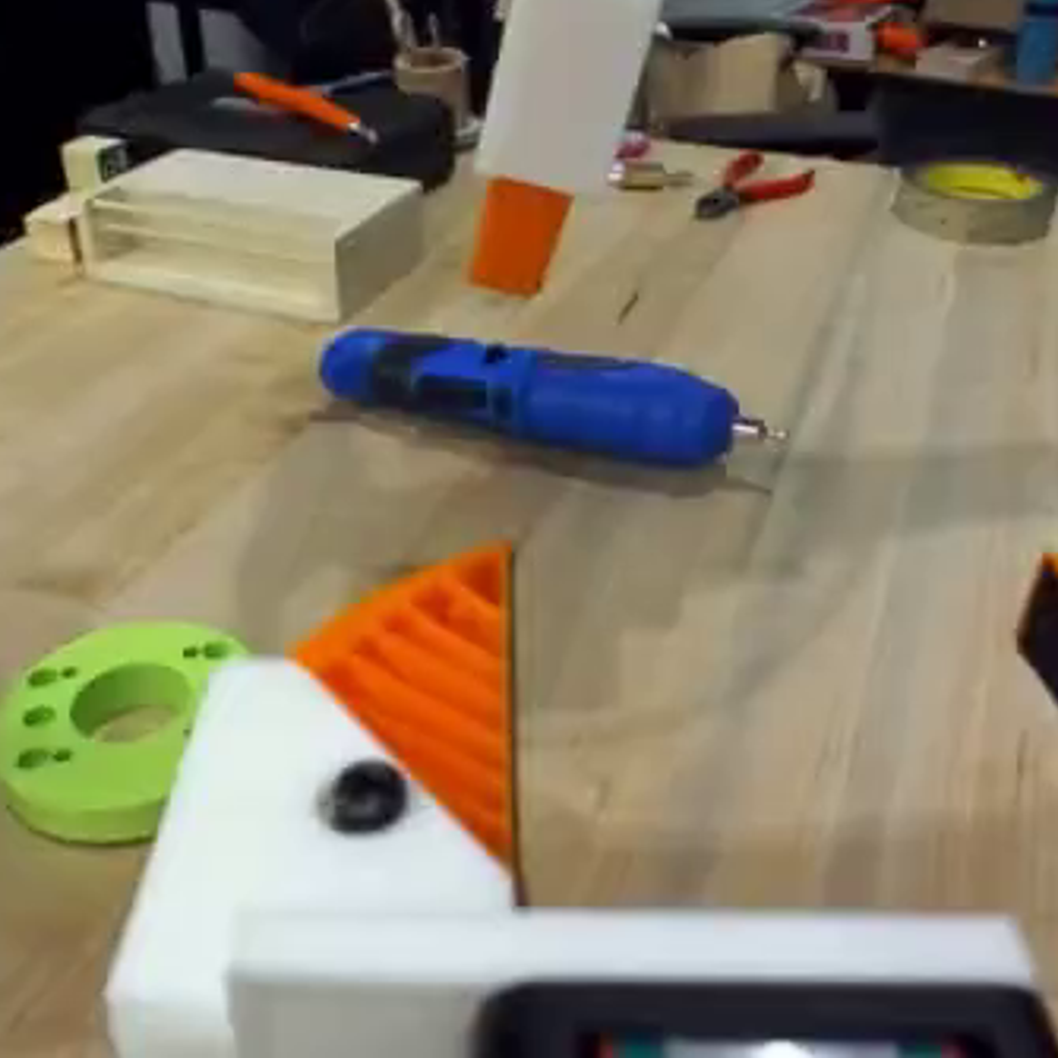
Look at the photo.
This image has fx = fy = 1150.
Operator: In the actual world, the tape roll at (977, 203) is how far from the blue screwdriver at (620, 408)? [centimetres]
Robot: 39.2 cm
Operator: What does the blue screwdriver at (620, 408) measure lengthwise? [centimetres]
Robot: 22.8 cm
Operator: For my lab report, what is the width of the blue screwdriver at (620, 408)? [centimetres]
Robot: 4.1 cm
